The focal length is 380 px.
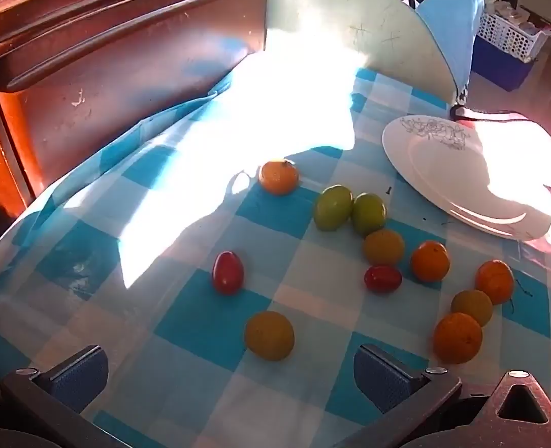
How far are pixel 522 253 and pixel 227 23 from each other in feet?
1.372

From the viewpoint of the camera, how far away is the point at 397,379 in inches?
4.08

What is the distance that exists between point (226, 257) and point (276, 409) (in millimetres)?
101

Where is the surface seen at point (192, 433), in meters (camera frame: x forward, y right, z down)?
(0.175, -0.042, 0.111)

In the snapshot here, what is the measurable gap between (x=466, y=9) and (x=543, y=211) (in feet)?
0.958

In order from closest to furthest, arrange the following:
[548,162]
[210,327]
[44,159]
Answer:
[210,327] → [44,159] → [548,162]

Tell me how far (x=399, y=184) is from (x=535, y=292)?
0.160m

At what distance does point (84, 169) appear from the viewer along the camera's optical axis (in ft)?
0.957

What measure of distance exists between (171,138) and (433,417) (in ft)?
1.136

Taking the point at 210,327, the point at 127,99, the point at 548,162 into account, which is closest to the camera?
the point at 210,327

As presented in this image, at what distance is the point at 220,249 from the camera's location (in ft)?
0.877

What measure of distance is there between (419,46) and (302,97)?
0.686 feet

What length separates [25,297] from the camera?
0.717 feet

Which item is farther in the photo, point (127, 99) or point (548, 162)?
point (548, 162)

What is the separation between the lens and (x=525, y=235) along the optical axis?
0.292 meters

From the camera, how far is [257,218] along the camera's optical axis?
292 millimetres

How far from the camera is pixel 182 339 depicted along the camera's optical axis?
0.215 metres

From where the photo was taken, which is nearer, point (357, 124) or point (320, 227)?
point (320, 227)

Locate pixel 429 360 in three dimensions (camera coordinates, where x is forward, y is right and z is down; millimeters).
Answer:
(221, 103, 86)

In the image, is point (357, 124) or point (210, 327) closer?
point (210, 327)

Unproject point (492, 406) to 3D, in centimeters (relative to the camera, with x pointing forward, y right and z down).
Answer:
(7.0, 5.2, 4.0)

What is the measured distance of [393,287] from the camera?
0.811 ft

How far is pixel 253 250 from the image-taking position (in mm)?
270
